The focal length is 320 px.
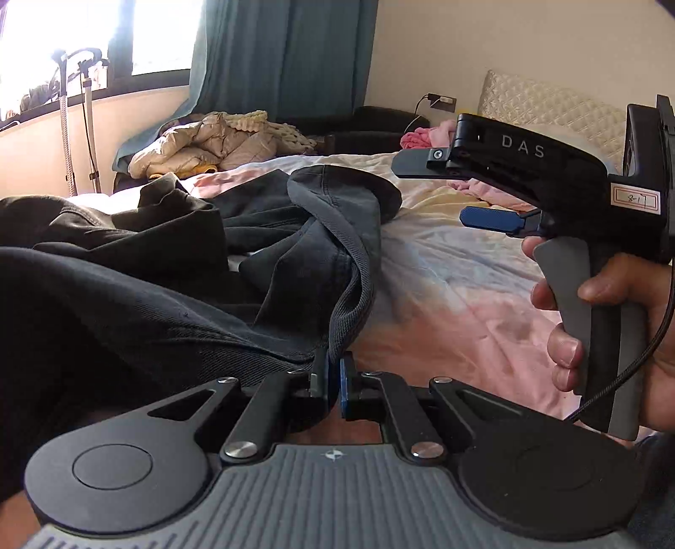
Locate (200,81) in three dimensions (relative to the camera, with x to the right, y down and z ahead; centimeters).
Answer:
(-64.1, -96.0, 119.1)

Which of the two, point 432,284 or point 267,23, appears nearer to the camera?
point 432,284

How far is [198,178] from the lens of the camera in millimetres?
520

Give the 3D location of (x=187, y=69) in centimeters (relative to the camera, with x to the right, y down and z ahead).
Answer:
(-77.9, -113.0, 125.8)

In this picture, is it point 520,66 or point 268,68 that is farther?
point 268,68

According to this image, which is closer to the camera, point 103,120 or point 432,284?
point 432,284

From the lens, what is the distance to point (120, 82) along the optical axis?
1.089 m

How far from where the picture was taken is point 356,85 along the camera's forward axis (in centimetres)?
180.3

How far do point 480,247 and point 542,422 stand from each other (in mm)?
433

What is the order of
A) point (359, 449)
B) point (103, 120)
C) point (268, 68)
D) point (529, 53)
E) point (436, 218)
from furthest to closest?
point (268, 68)
point (103, 120)
point (529, 53)
point (436, 218)
point (359, 449)

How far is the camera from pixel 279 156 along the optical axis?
1275mm

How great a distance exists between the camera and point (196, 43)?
110.0 centimetres

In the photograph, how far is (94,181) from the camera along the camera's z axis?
962 mm

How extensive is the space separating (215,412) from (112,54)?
1.881m

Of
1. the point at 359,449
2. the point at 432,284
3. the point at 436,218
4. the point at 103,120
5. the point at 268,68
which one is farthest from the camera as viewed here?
the point at 268,68

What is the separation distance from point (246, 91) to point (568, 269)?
1728mm

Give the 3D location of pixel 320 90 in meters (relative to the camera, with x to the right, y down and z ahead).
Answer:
(-0.082, -1.181, 1.691)

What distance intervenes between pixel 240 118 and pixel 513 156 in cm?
129.6

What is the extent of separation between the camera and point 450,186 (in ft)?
2.427

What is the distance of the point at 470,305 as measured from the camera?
30.0 cm

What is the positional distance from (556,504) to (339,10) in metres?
2.196

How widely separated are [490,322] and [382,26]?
83.54 inches

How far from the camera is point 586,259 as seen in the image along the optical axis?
5.16 inches
